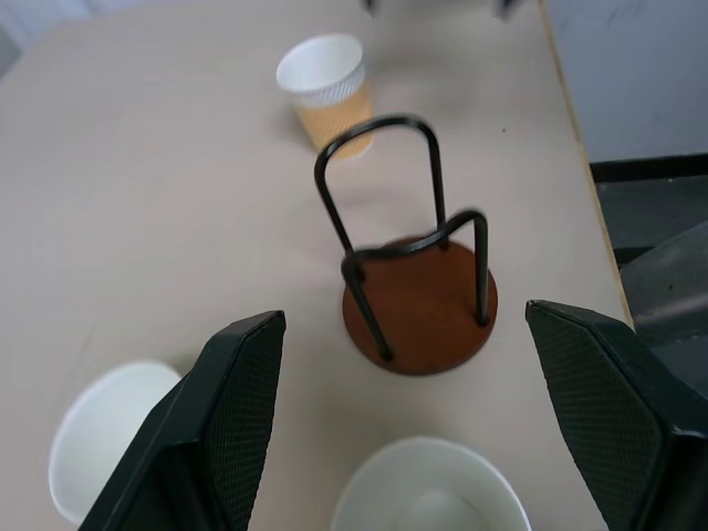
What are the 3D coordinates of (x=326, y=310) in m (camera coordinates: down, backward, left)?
(0.029, -0.294, 0.018)

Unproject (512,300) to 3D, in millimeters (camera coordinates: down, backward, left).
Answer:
(21, -270, -98)

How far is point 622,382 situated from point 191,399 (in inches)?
2.61

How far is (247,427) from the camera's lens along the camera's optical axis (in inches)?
2.99

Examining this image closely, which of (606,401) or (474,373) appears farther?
(474,373)

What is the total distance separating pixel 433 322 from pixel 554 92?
0.750 feet

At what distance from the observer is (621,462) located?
0.07m

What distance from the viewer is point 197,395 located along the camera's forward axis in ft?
0.22

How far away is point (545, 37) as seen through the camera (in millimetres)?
389

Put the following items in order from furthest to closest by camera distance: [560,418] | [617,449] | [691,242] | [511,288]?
[691,242], [511,288], [560,418], [617,449]

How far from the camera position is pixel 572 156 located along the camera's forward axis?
0.32 m

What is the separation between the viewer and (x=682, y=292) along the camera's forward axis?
1.306 ft

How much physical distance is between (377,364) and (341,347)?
0.092 feet

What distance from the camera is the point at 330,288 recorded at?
0.30 m

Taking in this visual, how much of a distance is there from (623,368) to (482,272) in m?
0.15

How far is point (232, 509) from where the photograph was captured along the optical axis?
0.225 feet

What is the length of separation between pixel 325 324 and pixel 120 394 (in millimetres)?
125

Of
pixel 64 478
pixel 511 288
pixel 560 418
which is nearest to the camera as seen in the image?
pixel 560 418

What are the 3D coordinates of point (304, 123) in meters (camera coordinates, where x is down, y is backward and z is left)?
(-0.118, -0.357, 0.040)

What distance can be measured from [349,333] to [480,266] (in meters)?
0.10

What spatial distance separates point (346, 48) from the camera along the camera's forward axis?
1.141 feet

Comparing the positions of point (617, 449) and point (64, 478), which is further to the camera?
point (64, 478)

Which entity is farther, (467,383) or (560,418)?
(467,383)
